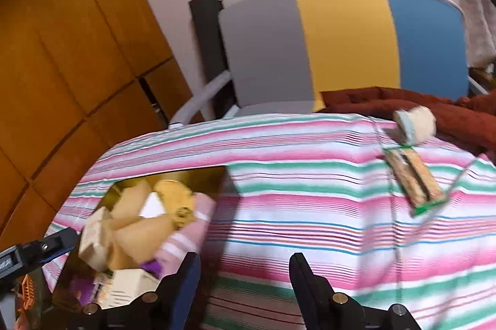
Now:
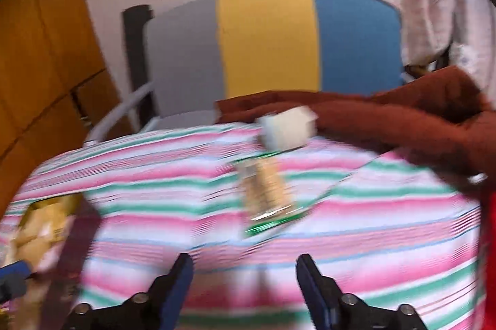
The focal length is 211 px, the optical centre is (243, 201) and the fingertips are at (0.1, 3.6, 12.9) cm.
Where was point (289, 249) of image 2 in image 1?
[443, 229]
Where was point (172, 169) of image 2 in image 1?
[315, 151]
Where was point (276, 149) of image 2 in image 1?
[408, 143]
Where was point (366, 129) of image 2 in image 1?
[474, 132]
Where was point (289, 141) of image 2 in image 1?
[418, 137]
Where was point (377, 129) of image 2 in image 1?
[482, 134]
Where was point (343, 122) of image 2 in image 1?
[453, 124]
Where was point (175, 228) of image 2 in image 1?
[339, 208]
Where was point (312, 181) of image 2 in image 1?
[441, 173]
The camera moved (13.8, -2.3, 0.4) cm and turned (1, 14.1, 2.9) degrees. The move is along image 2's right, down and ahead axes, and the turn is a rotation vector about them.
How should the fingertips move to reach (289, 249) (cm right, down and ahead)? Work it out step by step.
Match in image 1: (443, 229)
Lens distortion: too large to triangulate
Depth by eye ≈ 20.0 cm
Right of the camera ≈ 4.5 cm
Down from the camera ≈ 4.7 cm
Offset = (right, down, depth) − fingertips = (4.5, 4.7, 20.0) − (0.1, 3.6, 12.9) = (4.4, 1.1, 7.1) cm
Is that point where the fingertips would close? no
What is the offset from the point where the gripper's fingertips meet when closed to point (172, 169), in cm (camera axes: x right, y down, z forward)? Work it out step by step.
Match in image 1: (315, 151)
Lens distortion: too large to triangulate
Depth by eye ≈ 31.2 cm
Right of the camera ≈ -11.2 cm
Down from the camera ≈ -5.0 cm
Offset = (right, down, depth) − fingertips = (-11.2, -5.0, 31.2) − (0.1, 3.6, 12.9) = (-11.3, -8.6, 18.3) cm
Is that point where the fingertips would close? no
